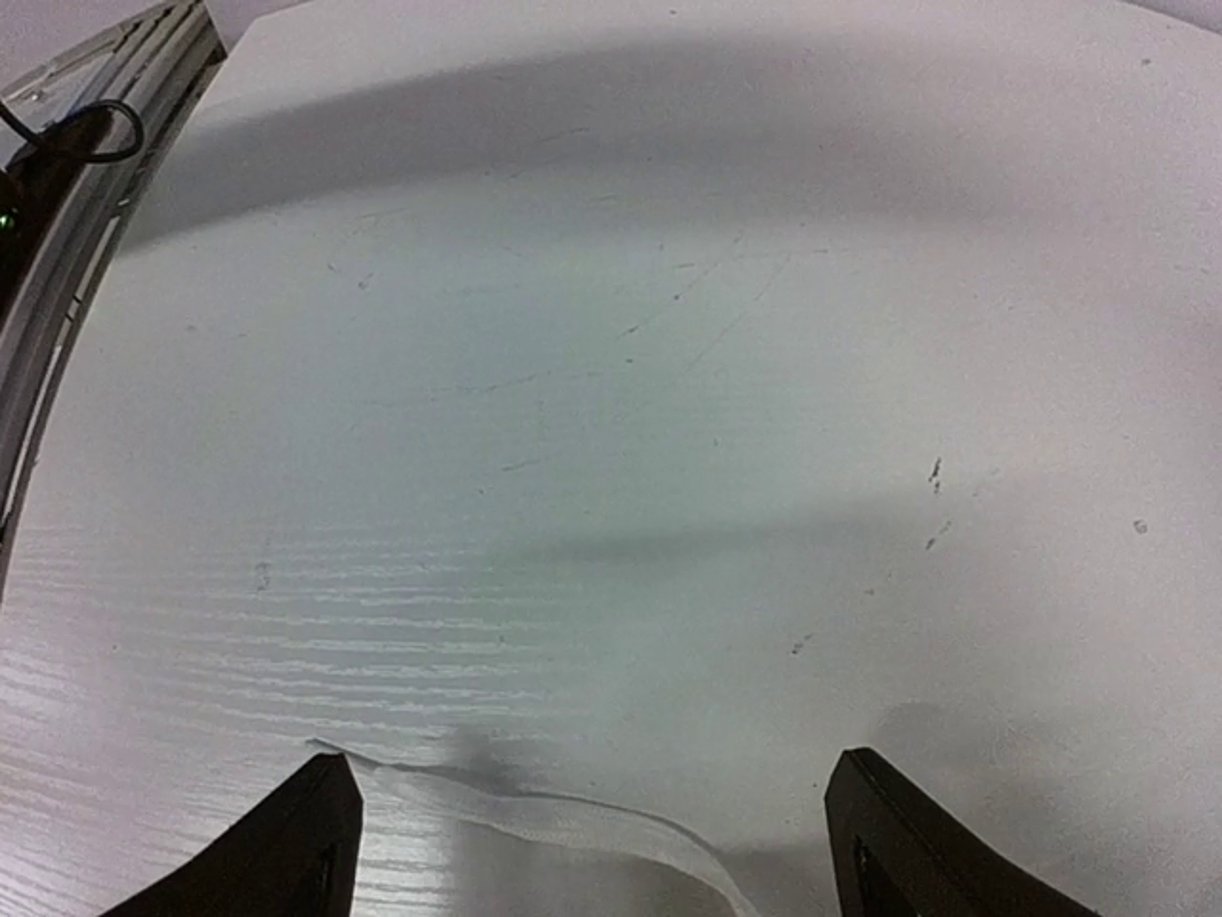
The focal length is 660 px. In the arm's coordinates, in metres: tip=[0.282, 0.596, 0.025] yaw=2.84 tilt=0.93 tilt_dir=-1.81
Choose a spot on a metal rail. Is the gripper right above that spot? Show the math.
Metal rail: at (65, 213)
Spot straight below the gripper: (606, 788)
Gap right in the picture ≈ -0.238 m
Gap up in the picture ≈ 0.203 m
Picture right, in the arm's axes = (cos(yaw), sin(yaw)) = (cos(2.84), sin(2.84)) = (-0.955, 0.297)
Picture up, in the arm's axes = (-sin(yaw), cos(yaw)) = (-0.297, -0.955)
Move = gap right * picture right + gap up * picture up = -0.238 * (-0.955, 0.297) + 0.203 * (-0.297, -0.955) = (0.167, -0.265) m
New position = tip + move = (0.282, 0.596) + (0.167, -0.265) = (0.449, 0.331) m
Distance to move = sqrt(0.167^2 + (-0.265)^2) = 0.313 m
Lined up (within 0.02 m)? 0.313 >= 0.02, so no
